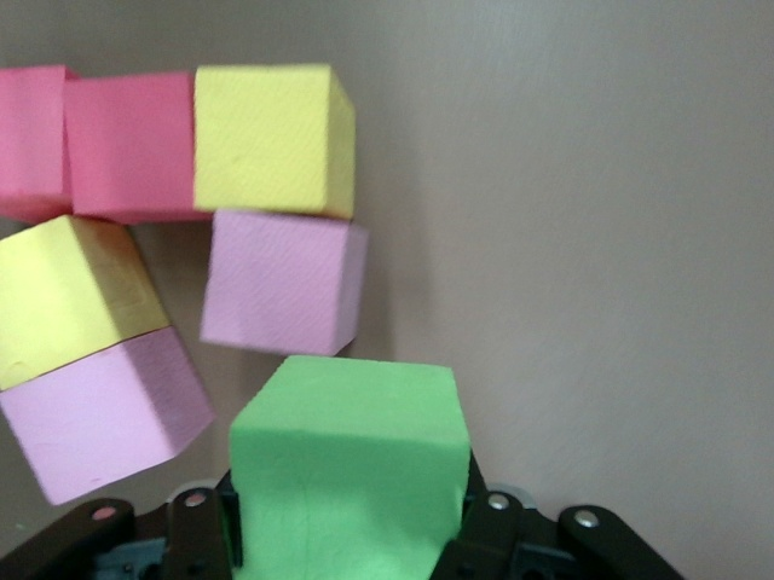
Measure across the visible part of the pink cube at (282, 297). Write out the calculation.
True size: about 6.1 cm
Edge pixels: (276, 352), (292, 215)
Size in the image = sqrt((292 - 276)^2 + (352 - 215)^2) = 138 px
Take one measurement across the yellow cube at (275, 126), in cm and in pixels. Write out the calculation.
True size: about 5.9 cm
Edge pixels: (275, 67), (275, 210)
Size in the image = 210 - 67 = 143 px
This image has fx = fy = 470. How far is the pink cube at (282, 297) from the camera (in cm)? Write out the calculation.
Depth = focal length * true size / size in the image = 470 * 6.1 / 138 = 20.8 cm
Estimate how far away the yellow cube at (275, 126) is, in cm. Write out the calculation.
Depth = focal length * true size / size in the image = 470 * 5.9 / 143 = 19.4 cm
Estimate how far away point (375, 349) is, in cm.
26.4
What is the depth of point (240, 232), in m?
0.206
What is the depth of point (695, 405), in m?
0.250
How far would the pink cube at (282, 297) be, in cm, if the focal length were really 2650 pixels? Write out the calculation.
Depth = focal length * true size / size in the image = 2650 * 6.1 / 138 = 117.1 cm
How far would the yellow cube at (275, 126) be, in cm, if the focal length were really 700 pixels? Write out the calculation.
Depth = focal length * true size / size in the image = 700 * 5.9 / 143 = 28.9 cm
